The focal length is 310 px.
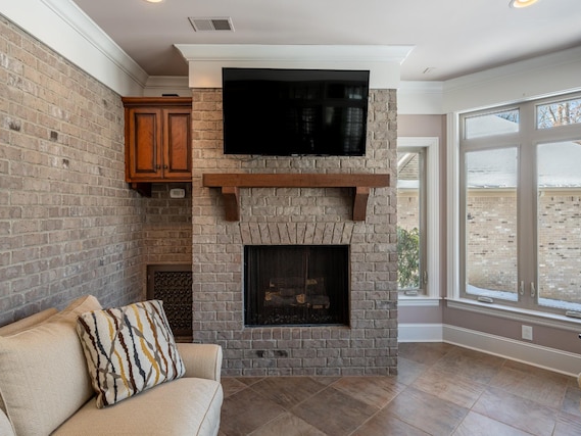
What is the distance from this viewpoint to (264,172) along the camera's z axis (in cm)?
257

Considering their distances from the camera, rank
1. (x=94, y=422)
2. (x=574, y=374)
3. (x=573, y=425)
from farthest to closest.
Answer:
(x=574, y=374)
(x=573, y=425)
(x=94, y=422)

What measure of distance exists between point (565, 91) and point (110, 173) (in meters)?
3.90

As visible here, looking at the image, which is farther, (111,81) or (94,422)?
(111,81)

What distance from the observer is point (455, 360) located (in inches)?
110

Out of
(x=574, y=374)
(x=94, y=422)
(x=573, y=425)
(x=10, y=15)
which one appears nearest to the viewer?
(x=94, y=422)

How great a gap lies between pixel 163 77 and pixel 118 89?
1.82 feet

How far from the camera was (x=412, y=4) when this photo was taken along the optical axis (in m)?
1.97

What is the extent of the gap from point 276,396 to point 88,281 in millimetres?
1626

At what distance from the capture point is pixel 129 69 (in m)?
2.73

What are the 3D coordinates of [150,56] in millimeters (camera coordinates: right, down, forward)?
(-1212, -1399, 2665)

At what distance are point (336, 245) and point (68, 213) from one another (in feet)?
6.59

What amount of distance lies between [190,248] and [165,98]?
1396 millimetres

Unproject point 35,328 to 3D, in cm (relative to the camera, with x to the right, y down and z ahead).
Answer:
(-114, 49, 138)

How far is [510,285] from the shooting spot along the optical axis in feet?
9.55

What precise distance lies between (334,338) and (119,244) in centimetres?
201

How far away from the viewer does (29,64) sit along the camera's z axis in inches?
68.5

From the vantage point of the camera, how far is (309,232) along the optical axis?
2602 millimetres

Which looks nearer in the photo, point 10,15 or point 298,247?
point 10,15

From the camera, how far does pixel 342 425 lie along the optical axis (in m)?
1.95

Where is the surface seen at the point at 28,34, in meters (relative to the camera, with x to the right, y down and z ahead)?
(-1.47, -1.03, 1.73)

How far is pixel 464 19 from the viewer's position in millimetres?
2124

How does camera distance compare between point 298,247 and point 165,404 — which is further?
point 298,247
